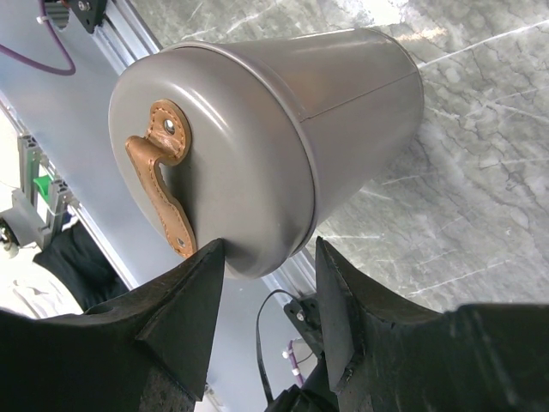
Relative to the grey tapered metal tin at pixel (257,120), how far back does pixel (165,253) sit?
A) 225 millimeters
B) 960 millimeters
C) 109 millimeters
D) 464 millimeters
Answer: D
Please compare pixel (358,330) and pixel (99,80) and say which is nearer to the camera.
A) pixel (358,330)
B) pixel (99,80)
Answer: A
How far is the grey tapered metal tin at pixel (257,120) away from pixel (165,253)?
A) 979 millimeters
B) 514 millimeters
Answer: B
Can you see whether pixel (279,170) or pixel (150,51) is farther from the camera?
A) pixel (150,51)
B) pixel (279,170)
Answer: A
What depth would a depth sensor at the camera report for pixel (114,57)?
A) 892 millimeters
B) 420 millimeters
Answer: B
Would you say pixel (109,126) sits under 340 millimeters away from the camera?
A) No
B) Yes
Answer: B
Using depth, how far is pixel (358,330) from pixel (114,57)?
A) 469 millimeters
B) 720 millimeters
Answer: A
